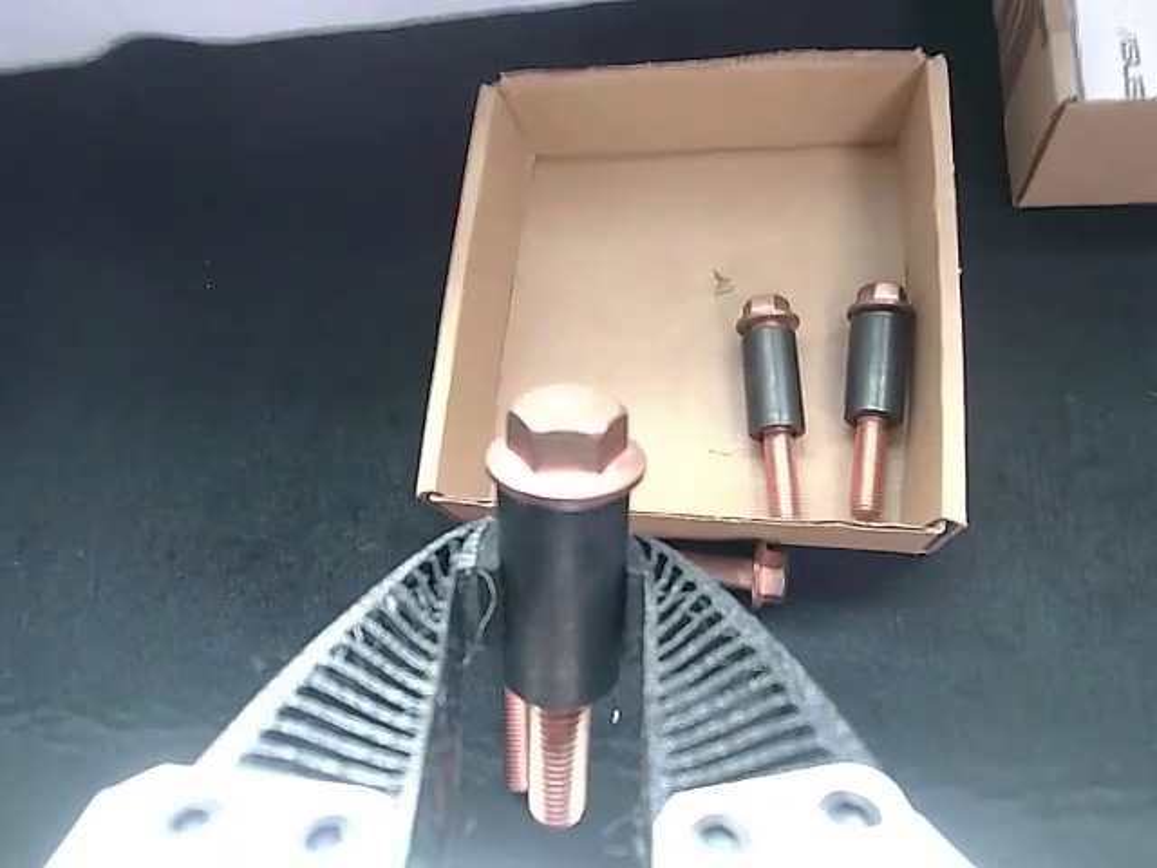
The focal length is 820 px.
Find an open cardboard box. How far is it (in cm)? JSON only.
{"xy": [707, 190], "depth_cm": 29.7}
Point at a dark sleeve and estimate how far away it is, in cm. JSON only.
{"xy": [563, 552], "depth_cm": 11.2}
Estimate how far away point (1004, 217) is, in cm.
27.4
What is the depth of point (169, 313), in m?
0.34
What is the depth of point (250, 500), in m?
0.30
